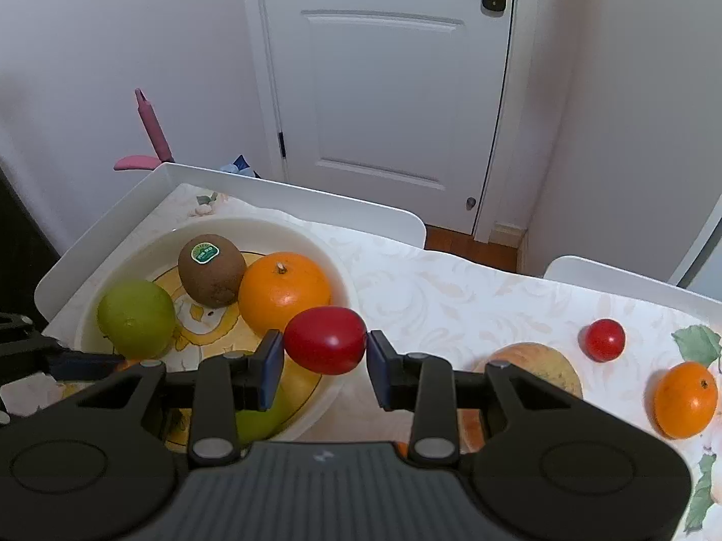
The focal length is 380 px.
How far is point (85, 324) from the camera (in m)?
0.230
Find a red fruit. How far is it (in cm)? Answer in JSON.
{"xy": [324, 339], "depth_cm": 13.3}
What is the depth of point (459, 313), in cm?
25.8
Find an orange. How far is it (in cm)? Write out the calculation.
Pixel: (282, 284)
Opposite edges: (240, 312), (318, 266)
Size in pixels = √((318 - 240)² + (312 - 266)²) = 91 px
True size ≈ 5.7 cm
Distance = focal length · true size / size in pixels = 380 · 5.7 / 91 = 23.8 cm
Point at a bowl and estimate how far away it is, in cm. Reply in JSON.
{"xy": [256, 236], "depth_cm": 30.0}
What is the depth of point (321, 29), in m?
1.017
